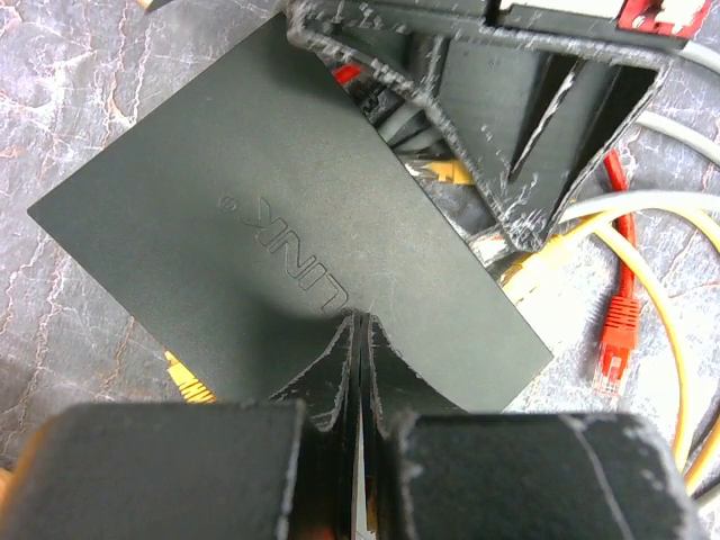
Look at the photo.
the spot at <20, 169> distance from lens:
172 millimeters
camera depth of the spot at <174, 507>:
29 millimeters
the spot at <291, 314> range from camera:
151 millimeters
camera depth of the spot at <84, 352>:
178 millimeters
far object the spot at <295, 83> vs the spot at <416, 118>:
the spot at <416, 118>
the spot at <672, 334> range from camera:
200 millimeters
